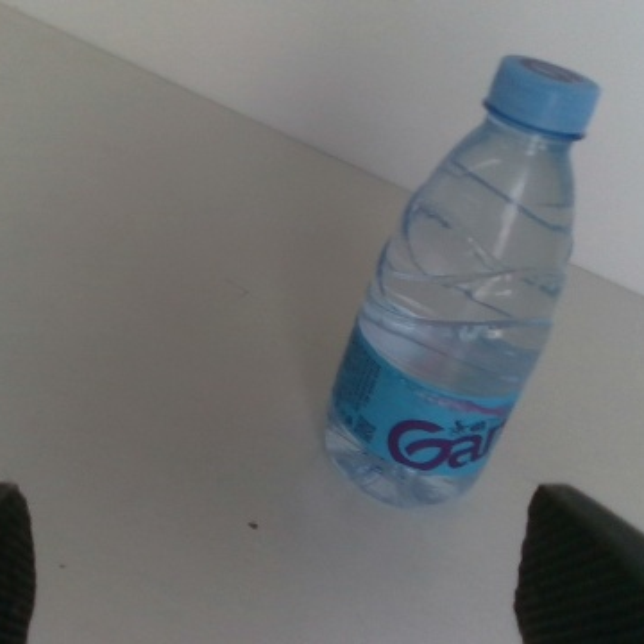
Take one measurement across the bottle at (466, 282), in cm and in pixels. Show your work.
Physical size: about 6.1 cm
Opposite edges: (383, 250), (552, 316)
Size in pixels = sqrt((552 - 383)^2 + (316 - 250)^2) = 181 px
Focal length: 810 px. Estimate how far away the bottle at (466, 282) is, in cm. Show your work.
Depth = focal length * physical size / size in pixels = 810 * 6.1 / 181 = 27.3 cm
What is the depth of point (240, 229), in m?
0.49
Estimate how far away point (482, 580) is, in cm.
29.4
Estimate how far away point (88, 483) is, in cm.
28.9
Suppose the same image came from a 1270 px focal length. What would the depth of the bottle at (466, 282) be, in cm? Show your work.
Depth = focal length * physical size / size in pixels = 1270 * 6.1 / 181 = 42.8 cm
